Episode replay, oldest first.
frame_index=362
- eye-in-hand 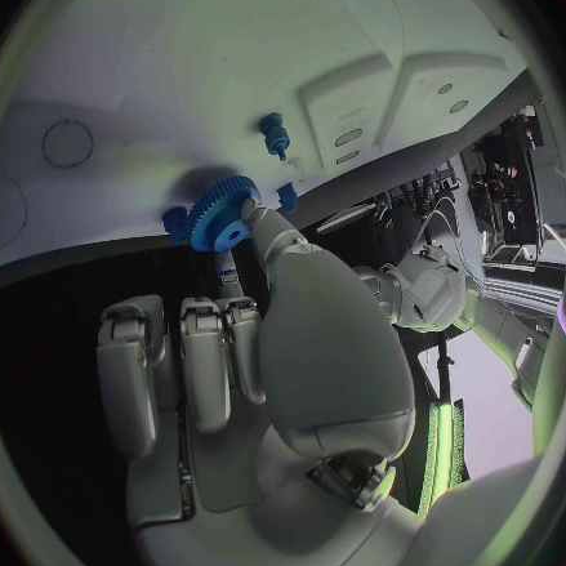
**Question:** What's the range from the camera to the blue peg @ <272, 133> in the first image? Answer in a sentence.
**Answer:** In camera coordinates, the blue peg @ <272, 133> in the first image has a depth of 8.3 cm.

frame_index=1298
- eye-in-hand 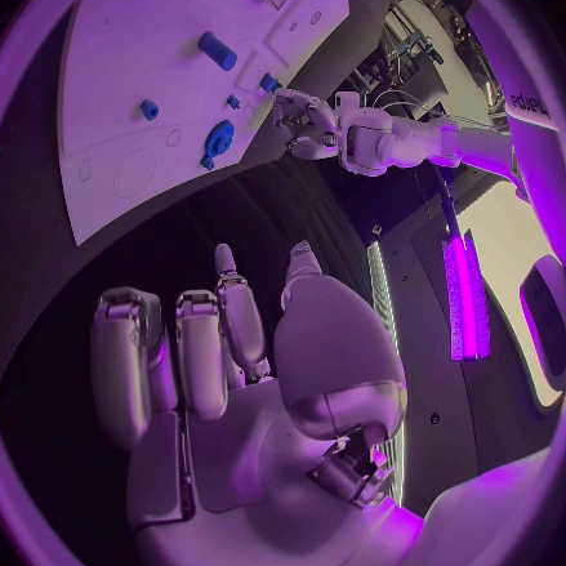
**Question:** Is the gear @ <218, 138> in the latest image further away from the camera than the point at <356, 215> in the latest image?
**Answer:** no

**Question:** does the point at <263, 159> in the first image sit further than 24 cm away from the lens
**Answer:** no

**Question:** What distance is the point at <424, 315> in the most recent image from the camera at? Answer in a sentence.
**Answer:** The camera is separated from the point at <424, 315> in the most recent image by 131.4 cm.

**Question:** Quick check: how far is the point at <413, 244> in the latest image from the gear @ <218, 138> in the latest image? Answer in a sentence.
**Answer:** The straight-line distance between the point at <413, 244> in the latest image and the gear @ <218, 138> in the latest image is 256.8 cm.

